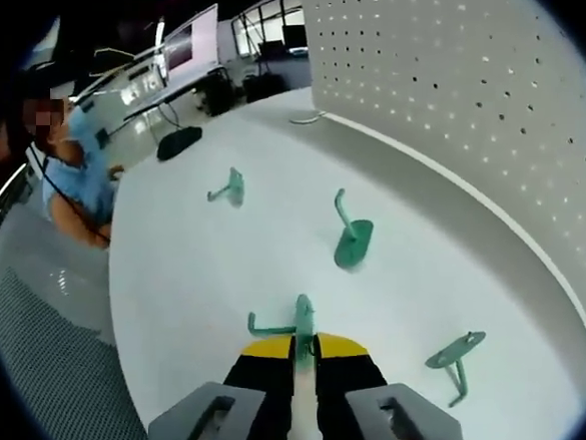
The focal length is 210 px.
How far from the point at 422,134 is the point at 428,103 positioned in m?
0.042

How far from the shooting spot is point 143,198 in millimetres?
261

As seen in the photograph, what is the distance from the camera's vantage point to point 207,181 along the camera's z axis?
0.251m

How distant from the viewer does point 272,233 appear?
179 millimetres

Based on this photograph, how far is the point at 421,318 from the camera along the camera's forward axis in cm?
11.1

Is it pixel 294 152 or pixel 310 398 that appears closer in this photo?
pixel 310 398

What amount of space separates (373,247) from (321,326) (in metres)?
0.073

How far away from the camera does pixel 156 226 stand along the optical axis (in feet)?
0.696

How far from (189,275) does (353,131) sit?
280 mm

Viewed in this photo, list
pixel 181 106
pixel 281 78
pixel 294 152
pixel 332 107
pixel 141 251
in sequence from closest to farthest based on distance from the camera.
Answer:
pixel 141 251 < pixel 294 152 < pixel 332 107 < pixel 281 78 < pixel 181 106

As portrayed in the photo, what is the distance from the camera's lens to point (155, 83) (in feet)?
10.677

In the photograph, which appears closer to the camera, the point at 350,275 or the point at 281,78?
the point at 350,275

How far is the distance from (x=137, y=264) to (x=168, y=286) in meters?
0.062

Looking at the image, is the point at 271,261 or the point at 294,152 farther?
the point at 294,152

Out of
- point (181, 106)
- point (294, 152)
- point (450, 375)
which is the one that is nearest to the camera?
point (450, 375)

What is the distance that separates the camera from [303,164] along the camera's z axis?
0.242 m

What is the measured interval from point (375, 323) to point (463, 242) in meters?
0.112

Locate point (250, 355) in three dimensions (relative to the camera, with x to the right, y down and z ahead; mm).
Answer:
(-19, 57, 76)

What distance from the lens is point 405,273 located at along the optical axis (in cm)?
13.6

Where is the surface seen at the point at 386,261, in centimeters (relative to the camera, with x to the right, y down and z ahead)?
(6.9, 3.0, 14.5)

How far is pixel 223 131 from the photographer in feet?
1.191

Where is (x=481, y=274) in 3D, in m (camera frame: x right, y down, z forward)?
(0.154, 0.041, 0.119)

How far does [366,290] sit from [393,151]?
0.192m
